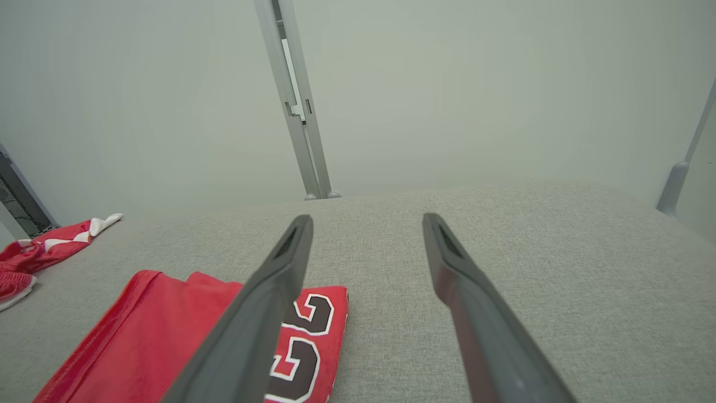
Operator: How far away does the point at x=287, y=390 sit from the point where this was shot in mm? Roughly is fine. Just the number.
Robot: 168
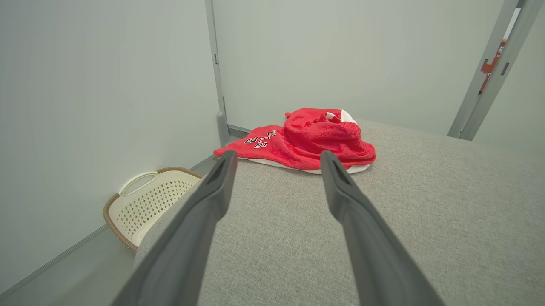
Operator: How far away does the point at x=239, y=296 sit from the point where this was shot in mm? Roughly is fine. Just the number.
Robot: 193
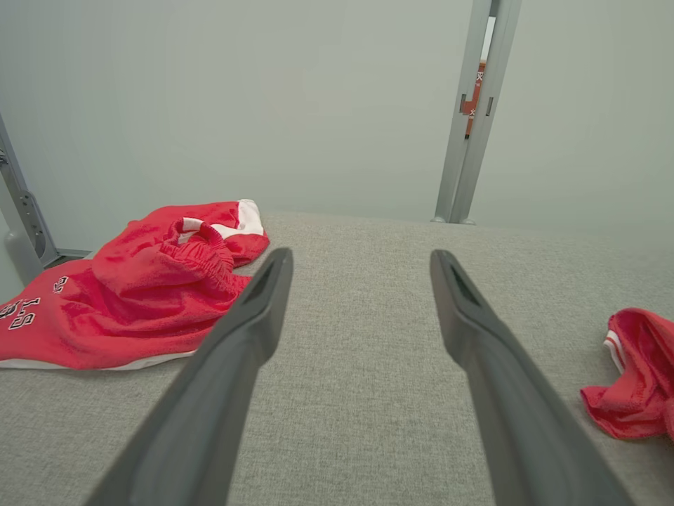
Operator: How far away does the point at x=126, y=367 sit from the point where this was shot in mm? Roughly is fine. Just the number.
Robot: 235
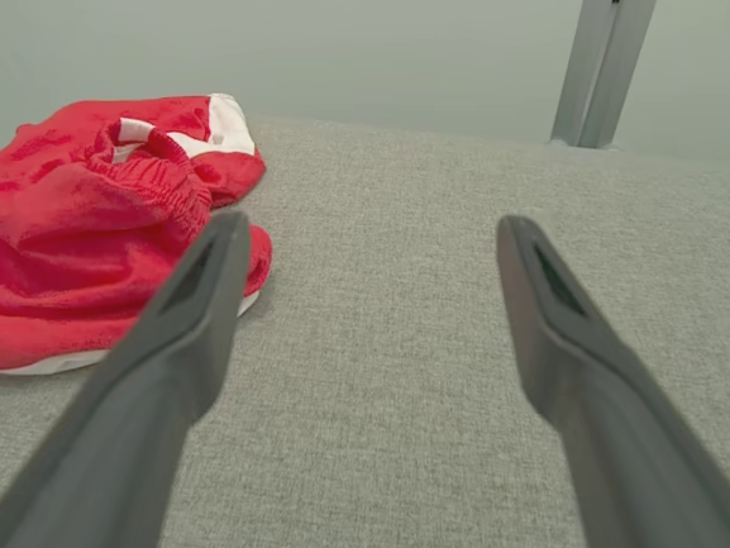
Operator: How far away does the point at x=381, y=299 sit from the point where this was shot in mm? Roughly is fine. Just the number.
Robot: 292
